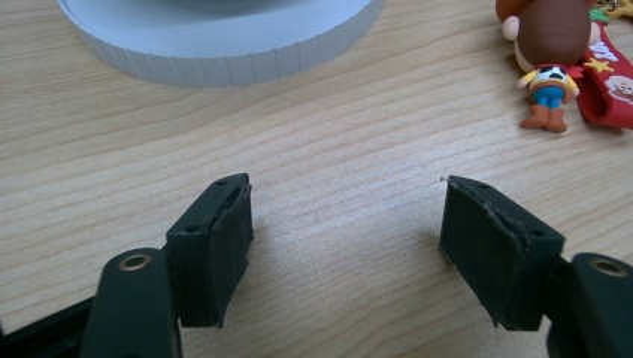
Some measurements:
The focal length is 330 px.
Input: The red strap at (606, 82) is how far from the camera? Report lengths in m. Number only.
Output: 0.125
Input: i need the depth for the surface at (511, 76)
Report lengths in m. Number only.
Output: 0.145
Input: Estimate the camera's range to the surface at (282, 303). Report lengths in m. Number only.
Output: 0.096
Input: How far back from the lens is the surface at (93, 133)? Report lengths in m. Number only.
Output: 0.127
Input: Can you tell me whether the surface at (420, 224) or the surface at (193, 214) is closer to the camera?
Output: surface at (193, 214)
